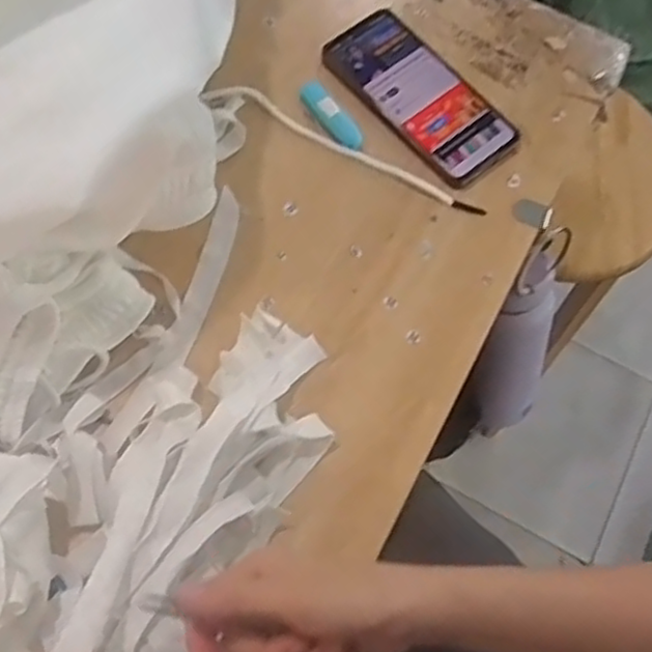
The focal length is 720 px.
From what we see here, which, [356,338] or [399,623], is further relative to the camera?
[356,338]

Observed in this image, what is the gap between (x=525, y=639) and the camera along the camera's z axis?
356 mm

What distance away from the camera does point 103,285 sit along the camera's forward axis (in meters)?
0.474

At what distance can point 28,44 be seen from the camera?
1.147 feet

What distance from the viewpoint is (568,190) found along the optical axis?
0.861 meters

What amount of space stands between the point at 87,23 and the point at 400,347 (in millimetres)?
295

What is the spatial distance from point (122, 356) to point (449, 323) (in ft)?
0.784

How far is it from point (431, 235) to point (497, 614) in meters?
0.315

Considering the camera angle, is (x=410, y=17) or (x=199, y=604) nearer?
(x=199, y=604)

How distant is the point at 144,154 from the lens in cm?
41.8

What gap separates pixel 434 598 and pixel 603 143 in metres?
0.694

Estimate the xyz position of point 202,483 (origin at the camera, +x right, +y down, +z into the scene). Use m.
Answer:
(-0.074, 0.094, 0.414)

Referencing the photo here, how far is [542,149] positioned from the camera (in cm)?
63.2

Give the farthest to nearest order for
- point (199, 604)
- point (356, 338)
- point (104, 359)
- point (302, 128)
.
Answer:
point (302, 128), point (356, 338), point (104, 359), point (199, 604)

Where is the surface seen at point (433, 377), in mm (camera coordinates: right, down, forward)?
(75, 39, 527)

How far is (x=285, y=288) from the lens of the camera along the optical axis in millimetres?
542

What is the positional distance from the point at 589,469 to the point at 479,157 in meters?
0.873

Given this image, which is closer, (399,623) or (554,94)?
(399,623)

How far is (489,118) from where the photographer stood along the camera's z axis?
0.626 meters

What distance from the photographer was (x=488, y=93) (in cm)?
64.8

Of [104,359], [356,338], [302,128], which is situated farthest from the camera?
[302,128]

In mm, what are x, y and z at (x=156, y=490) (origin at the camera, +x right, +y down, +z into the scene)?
(-100, 97, 407)

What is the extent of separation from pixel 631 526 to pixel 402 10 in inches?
40.59
